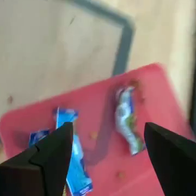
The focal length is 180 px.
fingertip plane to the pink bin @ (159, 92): 8.9 inches
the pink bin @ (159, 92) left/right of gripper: right
